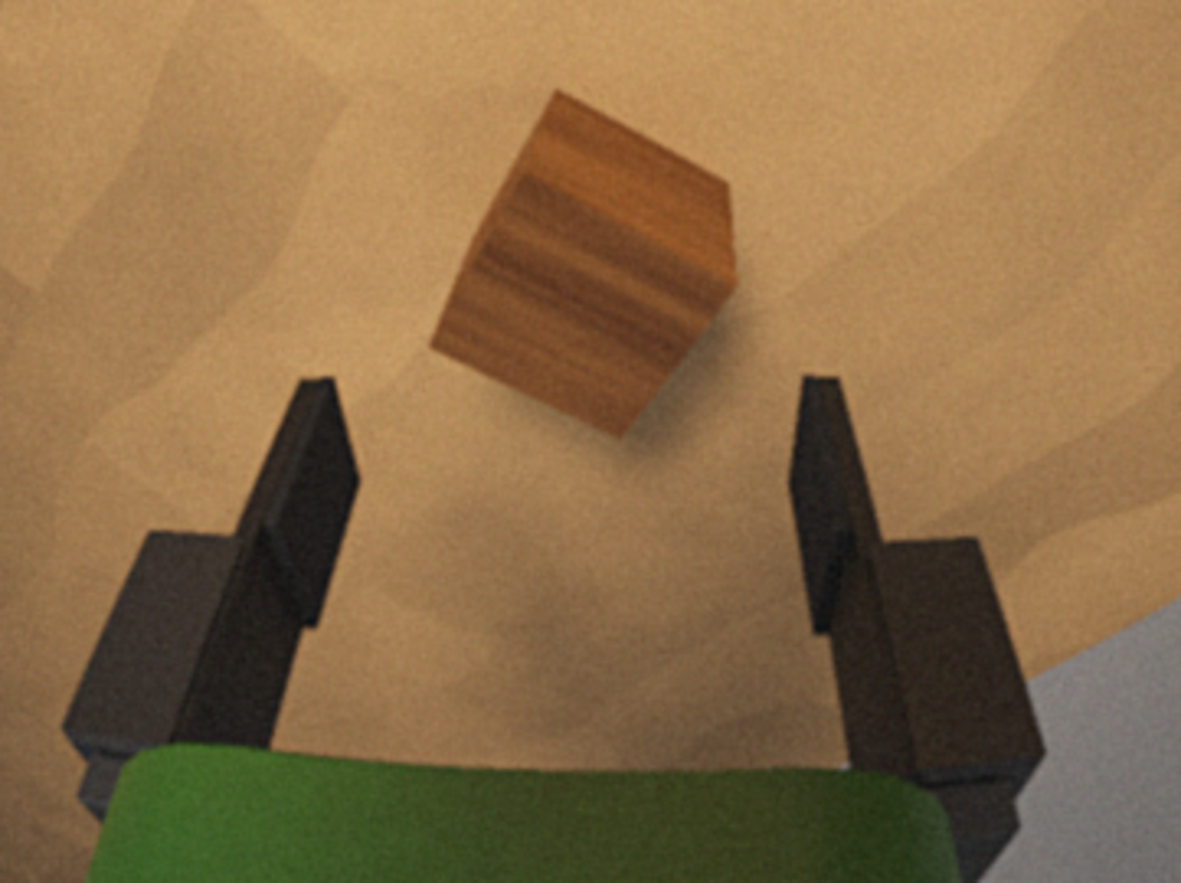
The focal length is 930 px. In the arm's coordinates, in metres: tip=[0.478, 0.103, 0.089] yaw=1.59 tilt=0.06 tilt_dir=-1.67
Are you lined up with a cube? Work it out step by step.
Cube: pixel (590, 269)
Going straight down, the gripper lands at: (589, 303)
Error right in the picture ~ 0.000 m
Error up in the picture ~ 0.007 m
Picture right, in the arm's axes = (cos(yaw), sin(yaw)) = (cos(1.59), sin(1.59)) = (-0.019, 1.000)
Picture up, in the arm's axes = (-sin(yaw), cos(yaw)) = (-1.000, -0.019)
Move = error right * picture right + error up * picture up = 0.000 * (-0.019, 1.000) + 0.007 * (-1.000, -0.019) = (-0.007, 0.000) m
Goal = tip + move = (0.478, 0.103) + (-0.007, 0.000) = (0.471, 0.103) m
Distance to move = sqrt((-0.007)**2 + 0.000**2) = 0.007 m
Lined up (within 0.02 m)? 0.007 < 0.02, so yes
